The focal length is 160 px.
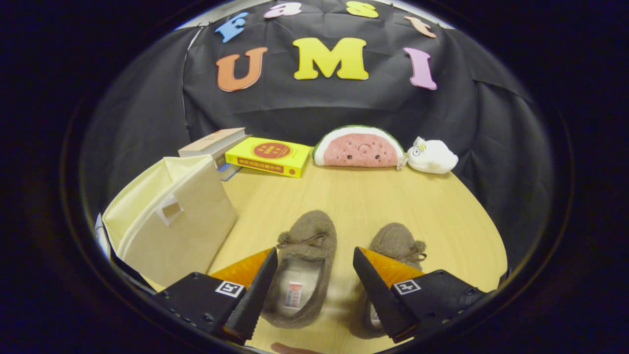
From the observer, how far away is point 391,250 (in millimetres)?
172

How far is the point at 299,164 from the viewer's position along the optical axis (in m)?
0.44

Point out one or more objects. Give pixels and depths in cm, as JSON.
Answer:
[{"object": "table", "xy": [393, 206], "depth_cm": 34.2}]

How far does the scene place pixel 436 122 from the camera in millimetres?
624

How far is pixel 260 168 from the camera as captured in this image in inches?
17.56

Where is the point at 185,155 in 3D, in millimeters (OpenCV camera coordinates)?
(-459, -94, 389)

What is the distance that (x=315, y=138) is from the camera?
0.77 metres

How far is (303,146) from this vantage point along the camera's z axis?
1.829 ft

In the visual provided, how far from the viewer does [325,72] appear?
586 mm

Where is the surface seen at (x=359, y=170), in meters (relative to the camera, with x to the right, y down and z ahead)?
(0.133, -0.035, 0.510)

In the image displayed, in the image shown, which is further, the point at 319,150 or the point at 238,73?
the point at 238,73

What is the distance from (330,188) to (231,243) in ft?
0.91

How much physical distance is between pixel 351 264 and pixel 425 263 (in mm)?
139

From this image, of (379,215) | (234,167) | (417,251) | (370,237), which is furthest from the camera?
(234,167)

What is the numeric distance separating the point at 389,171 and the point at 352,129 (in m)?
0.21

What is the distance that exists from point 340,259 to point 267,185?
0.28 meters

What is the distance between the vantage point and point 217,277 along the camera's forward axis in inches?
2.82

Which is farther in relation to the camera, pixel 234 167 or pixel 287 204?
pixel 234 167
